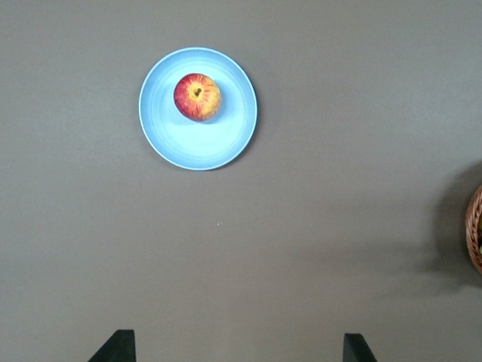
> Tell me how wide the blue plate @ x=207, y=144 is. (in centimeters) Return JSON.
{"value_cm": 19.9}
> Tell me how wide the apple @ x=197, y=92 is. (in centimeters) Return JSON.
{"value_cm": 7.2}
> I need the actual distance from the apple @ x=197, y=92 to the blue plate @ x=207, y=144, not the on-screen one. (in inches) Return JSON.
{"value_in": 3.9}
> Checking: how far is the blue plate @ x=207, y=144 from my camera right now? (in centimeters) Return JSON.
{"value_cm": 62.0}
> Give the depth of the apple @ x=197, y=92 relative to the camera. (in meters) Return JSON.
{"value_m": 0.547}
